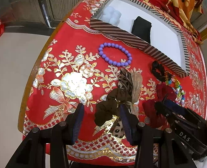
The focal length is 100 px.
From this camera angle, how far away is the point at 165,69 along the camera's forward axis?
0.231 metres

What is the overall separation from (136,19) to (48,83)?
28.7 centimetres

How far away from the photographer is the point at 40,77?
160 millimetres

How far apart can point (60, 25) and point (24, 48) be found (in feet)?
4.221

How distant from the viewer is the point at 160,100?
203 millimetres

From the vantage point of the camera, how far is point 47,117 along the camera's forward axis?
15.6 centimetres

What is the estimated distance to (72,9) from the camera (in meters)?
0.211

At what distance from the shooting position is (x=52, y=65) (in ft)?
0.568

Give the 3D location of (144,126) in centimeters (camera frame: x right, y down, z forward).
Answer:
(3.6, 3.8, 7.3)

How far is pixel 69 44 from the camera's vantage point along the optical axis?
192 mm

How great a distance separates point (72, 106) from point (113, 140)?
4.28 inches

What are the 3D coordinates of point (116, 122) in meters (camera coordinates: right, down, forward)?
(0.027, 0.075, 0.176)

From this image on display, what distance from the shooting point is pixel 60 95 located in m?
0.170

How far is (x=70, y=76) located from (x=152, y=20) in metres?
0.359

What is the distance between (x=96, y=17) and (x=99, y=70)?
152mm

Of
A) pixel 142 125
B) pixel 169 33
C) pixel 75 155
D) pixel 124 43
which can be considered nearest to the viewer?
pixel 142 125

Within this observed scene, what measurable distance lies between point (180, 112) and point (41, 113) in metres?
0.297

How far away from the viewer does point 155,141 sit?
0.064 meters

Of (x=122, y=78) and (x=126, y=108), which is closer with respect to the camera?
(x=126, y=108)

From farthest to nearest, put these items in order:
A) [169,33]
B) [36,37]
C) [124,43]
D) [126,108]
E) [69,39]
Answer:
[36,37] > [169,33] > [124,43] > [69,39] > [126,108]

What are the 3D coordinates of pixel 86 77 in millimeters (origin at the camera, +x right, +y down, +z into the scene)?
(-33, -12, 187)

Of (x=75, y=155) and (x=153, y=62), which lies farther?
(x=153, y=62)

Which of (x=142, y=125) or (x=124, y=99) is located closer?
(x=142, y=125)
